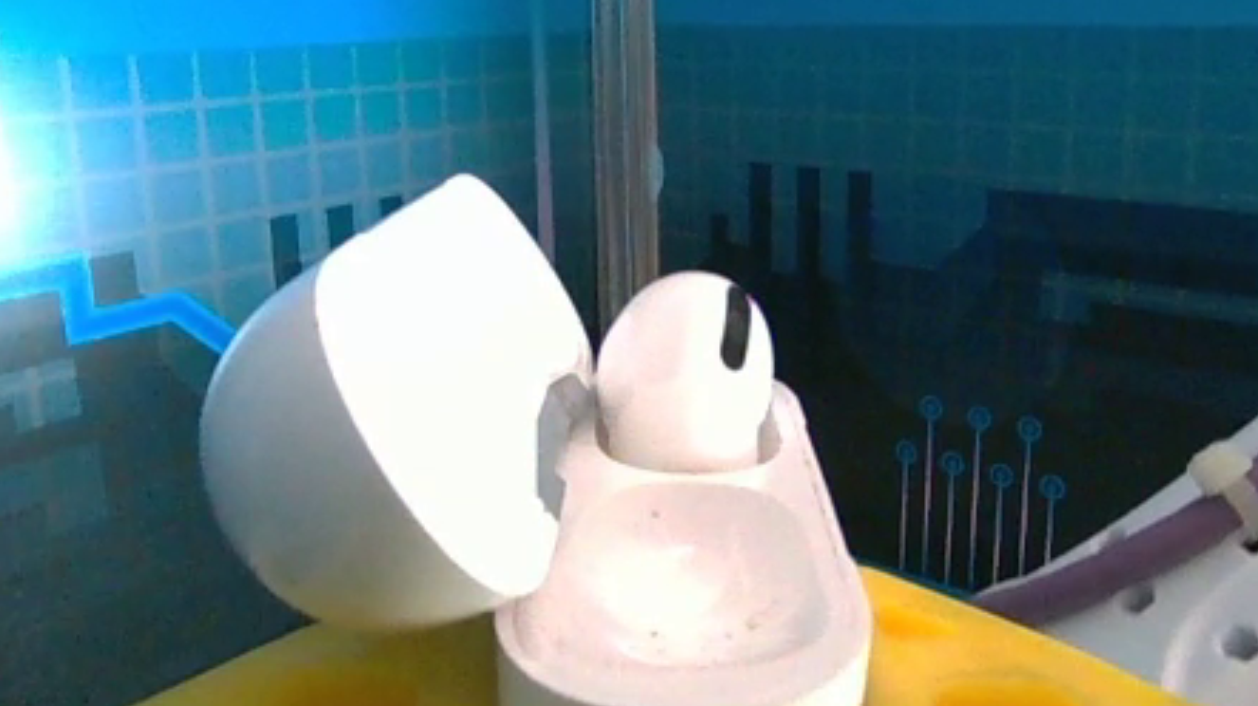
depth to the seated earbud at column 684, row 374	0.08 metres
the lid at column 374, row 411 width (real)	0.02 metres
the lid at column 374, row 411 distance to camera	0.06 metres
